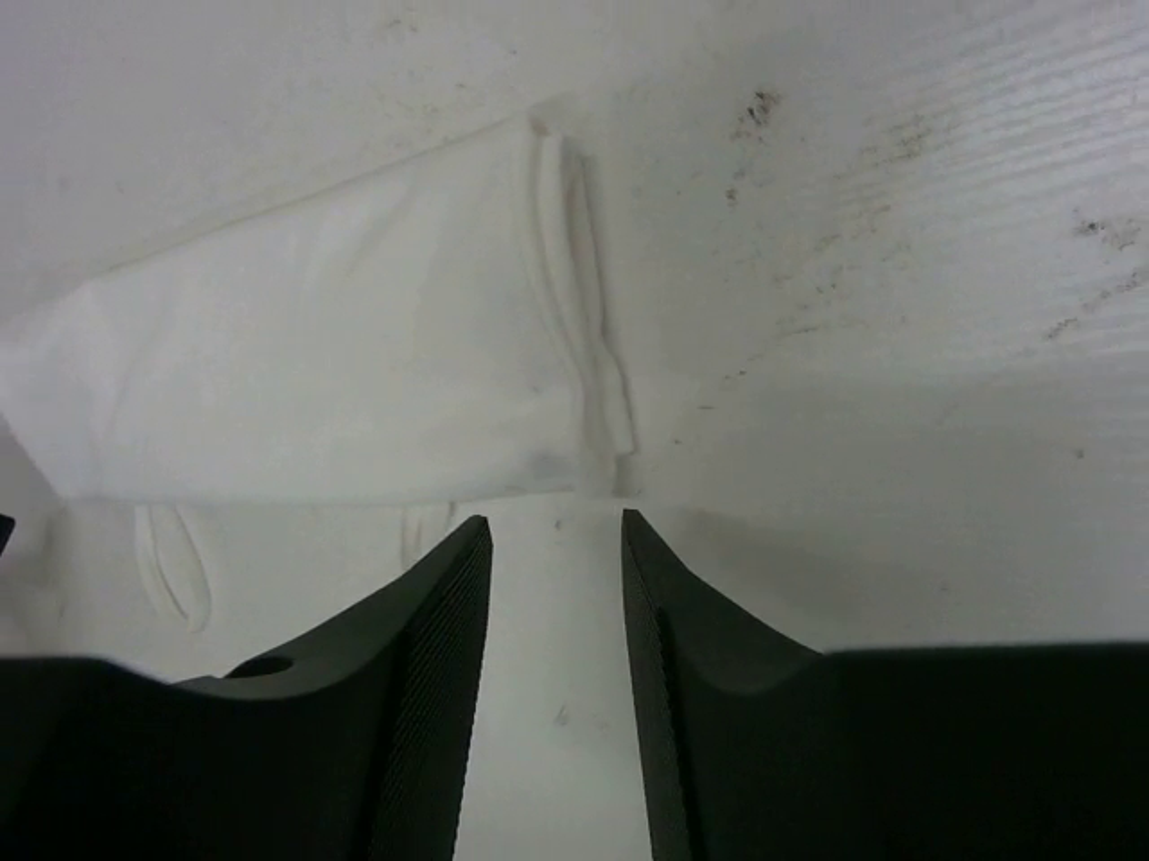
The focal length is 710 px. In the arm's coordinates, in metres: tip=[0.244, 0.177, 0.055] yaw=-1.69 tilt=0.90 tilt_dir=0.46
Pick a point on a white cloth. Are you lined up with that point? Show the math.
White cloth: pixel (385, 339)
Spot straight below the gripper: (650, 488)
Offset right in the image ≈ -0.089 m
Offset up in the image ≈ 0.039 m
Image right, in the arm's axes = (cos(yaw), sin(yaw)) = (cos(-1.69), sin(-1.69)) = (-0.119, -0.993)
Image up, in the arm's axes = (-sin(yaw), cos(yaw)) = (0.993, -0.119)
Move = offset right × image right + offset up × image up = -0.089 × (-0.119, -0.993) + 0.039 × (0.993, -0.119) = (0.049, 0.084) m
Goal = tip + move = (0.244, 0.177) + (0.049, 0.084) = (0.293, 0.261) m
Length of the move = √(0.049² + 0.084²) = 0.097 m
Lined up (within 0.02 m)? 0.097 ≥ 0.02, so no
